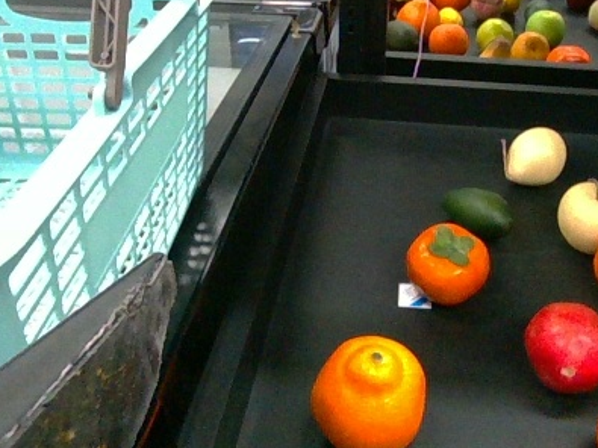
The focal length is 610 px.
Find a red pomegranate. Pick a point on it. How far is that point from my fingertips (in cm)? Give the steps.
Where the fingertips would meet: pixel (412, 278), depth ≈ 10.2 cm
Red pomegranate: pixel (569, 347), depth ≈ 51.4 cm
Ahead = object depth − fingertip depth = 51.4 − 10.2 = 41.2 cm
Right of the fingertips ≈ 17.1 cm
Down from the fingertips ≈ 14.6 cm
Straight-line distance = √(ahead² + right² + down²) = √(41.2² + 17.1² + 14.6²) = 46.9 cm
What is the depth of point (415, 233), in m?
0.73
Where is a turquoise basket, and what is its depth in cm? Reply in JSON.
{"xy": [12, 130], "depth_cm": 54.5}
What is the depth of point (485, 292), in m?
0.65
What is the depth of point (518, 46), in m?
1.14
